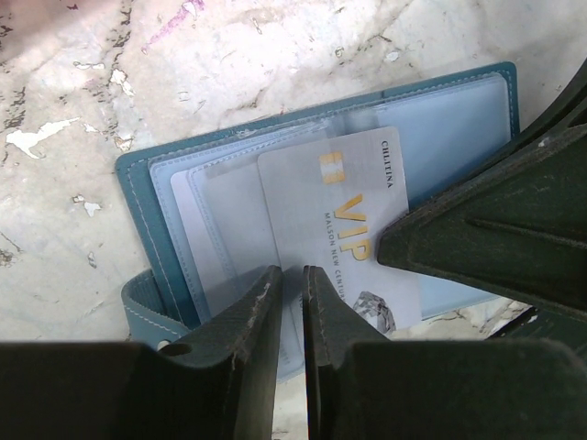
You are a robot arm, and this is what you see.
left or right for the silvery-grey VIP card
Right.

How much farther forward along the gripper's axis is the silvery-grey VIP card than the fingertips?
28 millimeters.

